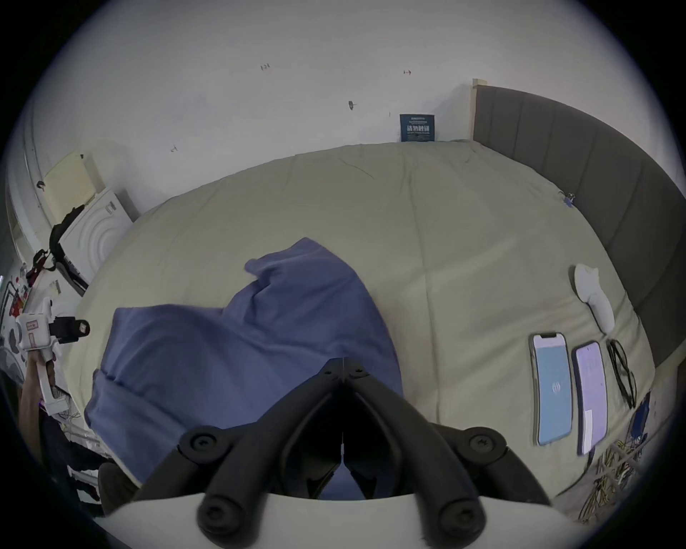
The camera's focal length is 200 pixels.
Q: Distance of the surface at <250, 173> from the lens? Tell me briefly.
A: Its depth is about 70.6 cm.
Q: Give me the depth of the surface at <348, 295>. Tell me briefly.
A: 23.7 cm, roughly.
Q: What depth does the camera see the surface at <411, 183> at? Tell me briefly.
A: Approximately 42.9 cm.
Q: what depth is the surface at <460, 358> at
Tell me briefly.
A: Depth: 18.6 cm.
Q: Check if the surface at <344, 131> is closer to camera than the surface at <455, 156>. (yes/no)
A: no
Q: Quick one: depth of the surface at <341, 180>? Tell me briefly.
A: Estimated at 48.8 cm.
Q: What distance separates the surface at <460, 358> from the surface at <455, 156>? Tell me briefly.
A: About 63.8 cm, straight-line.
